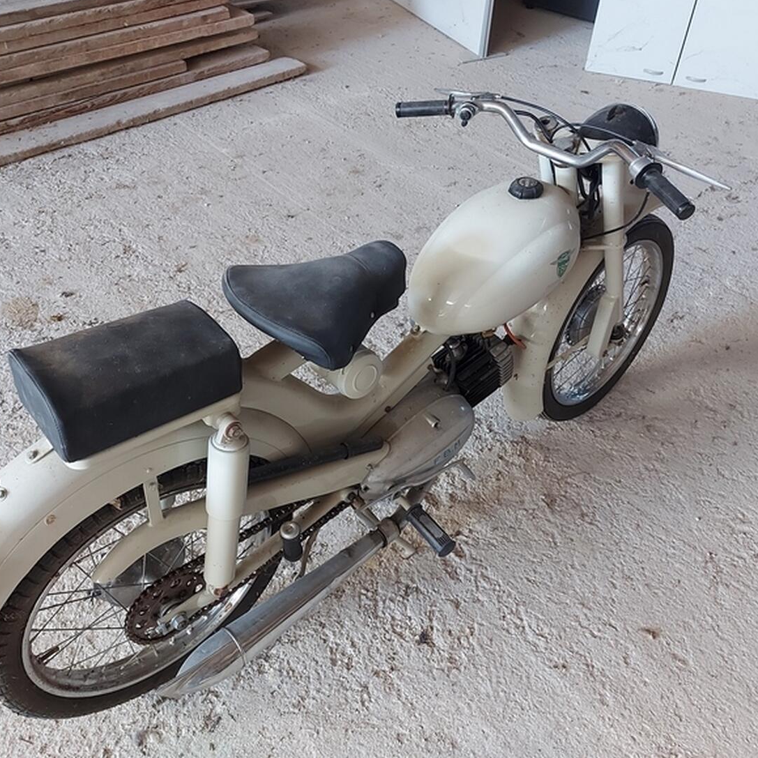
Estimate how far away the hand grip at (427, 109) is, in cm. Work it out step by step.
Edge pixels: (394, 110), (452, 107)
Actual span ~ 11.3 cm
Span in the image = sqrt((452 - 394)**2 + (110 - 107)**2) = 58 px
Focal length ~ 720 px
Depth = focal length * actual span / span in the image = 720 * 11.3 / 58 = 140.3 cm
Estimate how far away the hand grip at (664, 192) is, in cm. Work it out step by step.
Edge pixels: (643, 170), (687, 219)
Actual span ~ 10.3 cm
Span in the image = sqrt((687 - 643)**2 + (219 - 170)**2) = 66 px
Depth = focal length * actual span / span in the image = 720 * 10.3 / 66 = 112.4 cm
